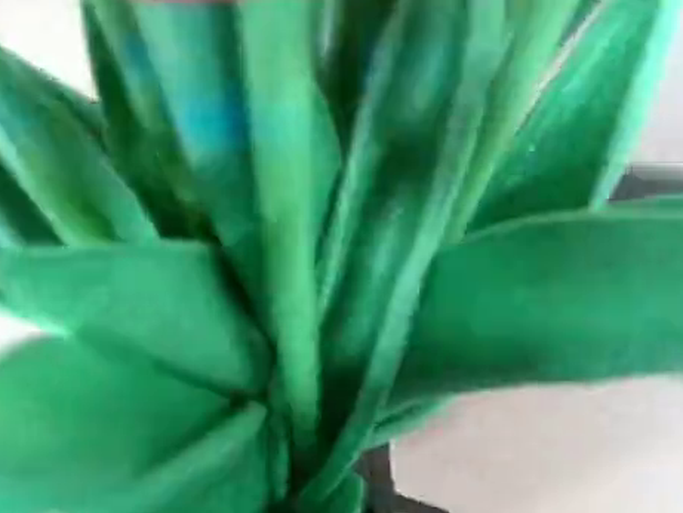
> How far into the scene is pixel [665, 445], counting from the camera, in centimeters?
43.4 cm
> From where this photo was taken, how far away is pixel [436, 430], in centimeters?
43.5 cm
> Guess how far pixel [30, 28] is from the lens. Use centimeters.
37.9 cm
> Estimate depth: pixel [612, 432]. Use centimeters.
43.3 cm
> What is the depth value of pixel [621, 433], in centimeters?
43.3 cm
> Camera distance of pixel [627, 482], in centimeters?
44.0 cm
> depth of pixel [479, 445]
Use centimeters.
43.7 cm
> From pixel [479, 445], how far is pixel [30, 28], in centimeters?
43.1 cm
